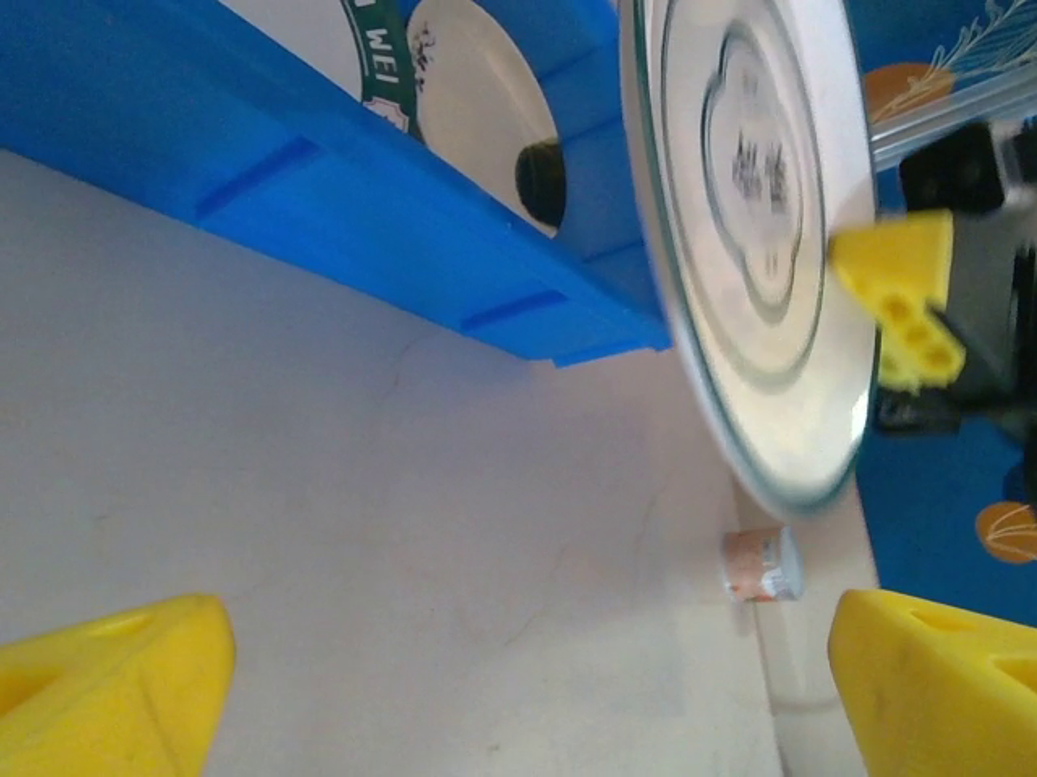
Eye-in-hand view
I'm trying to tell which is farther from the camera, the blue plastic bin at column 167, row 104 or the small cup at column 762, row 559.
the small cup
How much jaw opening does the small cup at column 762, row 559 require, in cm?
8.3 cm
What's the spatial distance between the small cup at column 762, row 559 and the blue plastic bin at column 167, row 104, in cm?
62.4 cm
